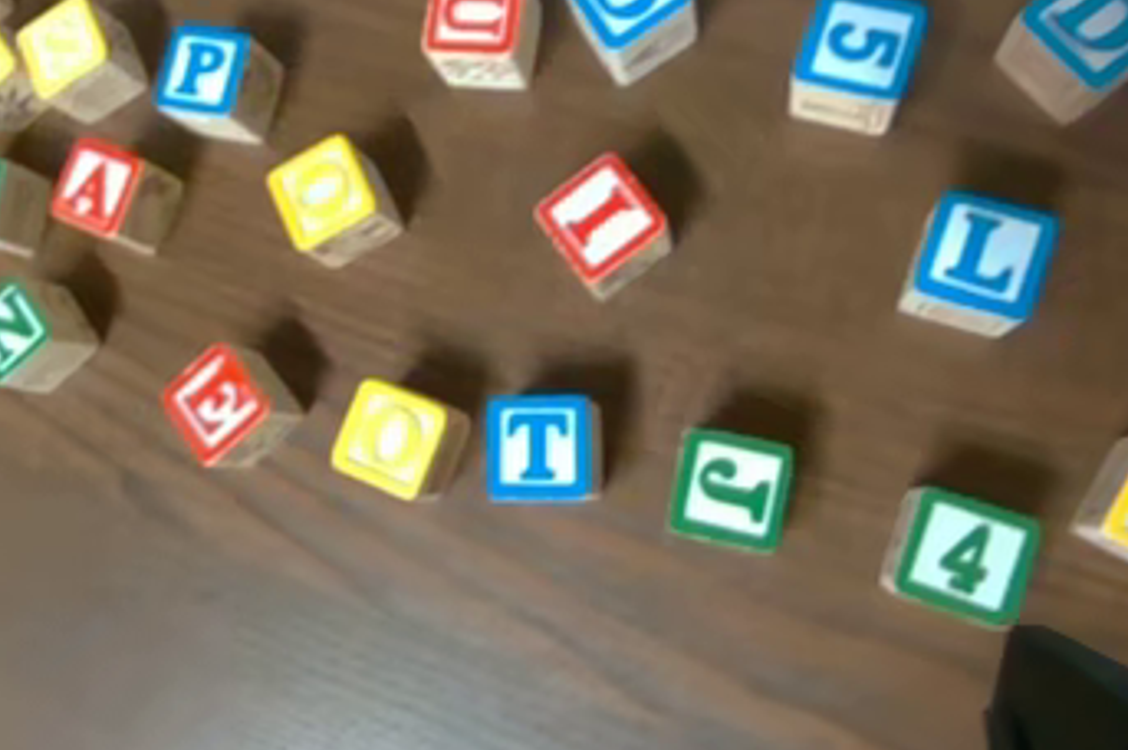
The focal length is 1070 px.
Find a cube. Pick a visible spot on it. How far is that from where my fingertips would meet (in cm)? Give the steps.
Where the fingertips would meet: at (427, 748), depth ≈ 9.5 cm
Cube: at (853, 67), depth ≈ 30.3 cm
Ahead = object depth - fingertip depth = 30.3 - 9.5 = 20.8 cm
Right of the fingertips ≈ 12.1 cm
Down from the fingertips ≈ -11.7 cm
Distance = √(ahead² + right² + down²) = √(20.8² + 12.1² + (-11.7)²) = 26.8 cm
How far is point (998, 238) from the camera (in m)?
0.287
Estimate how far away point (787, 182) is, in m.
0.334
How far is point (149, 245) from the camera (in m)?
0.387
